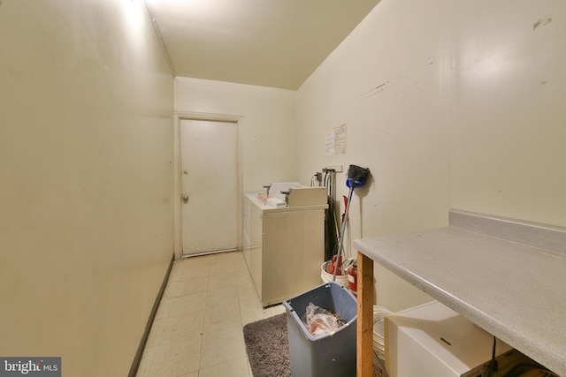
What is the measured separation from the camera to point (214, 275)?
2.27 m

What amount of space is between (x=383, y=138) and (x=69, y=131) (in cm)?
162

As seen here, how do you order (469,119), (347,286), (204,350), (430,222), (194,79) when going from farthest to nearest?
1. (194,79)
2. (347,286)
3. (204,350)
4. (430,222)
5. (469,119)

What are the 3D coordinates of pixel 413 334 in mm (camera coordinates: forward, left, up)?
(659, -427, -478)

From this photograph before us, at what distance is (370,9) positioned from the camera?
1.51 metres

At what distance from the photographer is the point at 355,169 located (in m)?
1.57

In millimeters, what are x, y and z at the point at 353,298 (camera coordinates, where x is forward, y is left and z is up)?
(1159, -405, -638)

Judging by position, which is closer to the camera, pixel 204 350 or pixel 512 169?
pixel 512 169

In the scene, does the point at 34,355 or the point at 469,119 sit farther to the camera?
the point at 469,119

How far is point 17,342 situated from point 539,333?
3.53ft

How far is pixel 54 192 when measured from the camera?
2.00ft

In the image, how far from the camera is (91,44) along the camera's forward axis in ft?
2.67

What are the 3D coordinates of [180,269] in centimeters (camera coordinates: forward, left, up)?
(241, 123, -98)

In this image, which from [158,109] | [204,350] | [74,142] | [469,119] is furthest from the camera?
[158,109]

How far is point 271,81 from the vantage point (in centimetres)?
271

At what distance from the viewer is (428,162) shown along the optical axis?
112 cm

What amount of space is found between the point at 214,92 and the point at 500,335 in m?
3.10

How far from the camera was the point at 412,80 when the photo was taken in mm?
1207

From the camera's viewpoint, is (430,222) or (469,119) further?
(430,222)

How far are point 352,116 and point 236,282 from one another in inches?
78.7

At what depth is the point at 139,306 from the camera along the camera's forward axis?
4.20 feet

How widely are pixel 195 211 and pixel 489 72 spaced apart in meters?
2.94

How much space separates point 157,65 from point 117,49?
96 cm
